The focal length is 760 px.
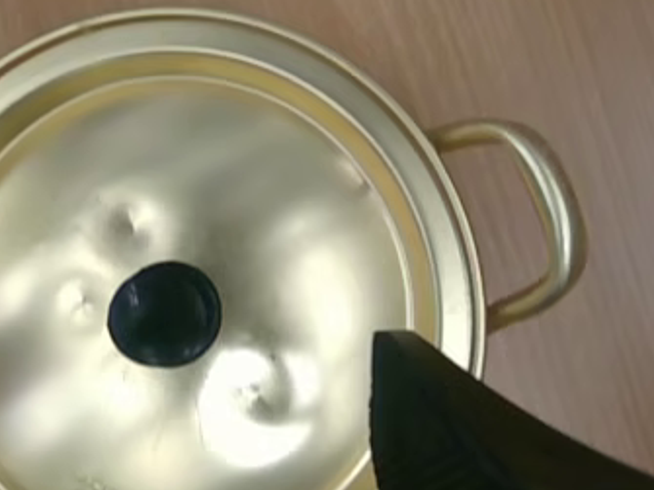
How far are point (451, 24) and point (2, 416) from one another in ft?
0.682

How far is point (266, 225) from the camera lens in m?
0.217

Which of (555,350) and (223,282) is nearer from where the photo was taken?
(223,282)

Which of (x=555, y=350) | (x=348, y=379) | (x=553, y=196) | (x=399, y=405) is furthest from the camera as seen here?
(x=555, y=350)

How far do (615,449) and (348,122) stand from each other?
6.12 inches

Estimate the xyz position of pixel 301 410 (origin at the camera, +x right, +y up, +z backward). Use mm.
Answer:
(-7, -45, -213)

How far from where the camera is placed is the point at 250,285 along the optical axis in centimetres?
21.3

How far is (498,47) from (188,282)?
16.4cm

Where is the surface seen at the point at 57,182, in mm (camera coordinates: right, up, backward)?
(-80, 18, -217)

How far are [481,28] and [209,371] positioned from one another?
0.552 ft

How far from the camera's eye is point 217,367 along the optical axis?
21.1 cm

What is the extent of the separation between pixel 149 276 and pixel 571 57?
18.8 centimetres

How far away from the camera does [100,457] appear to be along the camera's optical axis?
0.211m

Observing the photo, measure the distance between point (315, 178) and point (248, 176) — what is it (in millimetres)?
19

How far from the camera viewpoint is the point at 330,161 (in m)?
0.220

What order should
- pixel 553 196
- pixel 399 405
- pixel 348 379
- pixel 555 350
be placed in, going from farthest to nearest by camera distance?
1. pixel 555 350
2. pixel 348 379
3. pixel 553 196
4. pixel 399 405

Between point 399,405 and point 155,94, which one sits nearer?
point 399,405

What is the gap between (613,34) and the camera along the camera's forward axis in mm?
292

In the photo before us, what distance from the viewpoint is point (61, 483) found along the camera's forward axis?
8.31 inches

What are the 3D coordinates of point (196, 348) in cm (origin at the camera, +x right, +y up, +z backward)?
(-3.3, -2.6, -19.1)

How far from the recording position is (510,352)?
0.284m

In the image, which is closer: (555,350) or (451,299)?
(451,299)

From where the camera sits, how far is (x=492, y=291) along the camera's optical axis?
285 millimetres
